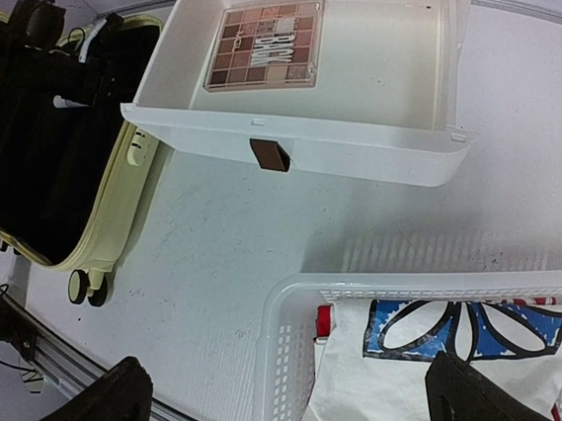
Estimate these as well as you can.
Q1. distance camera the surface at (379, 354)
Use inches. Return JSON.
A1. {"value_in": 11.7}

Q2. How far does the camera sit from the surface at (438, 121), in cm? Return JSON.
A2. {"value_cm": 22.8}

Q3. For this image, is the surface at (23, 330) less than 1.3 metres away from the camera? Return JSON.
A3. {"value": true}

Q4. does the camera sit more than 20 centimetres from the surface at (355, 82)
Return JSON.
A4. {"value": true}

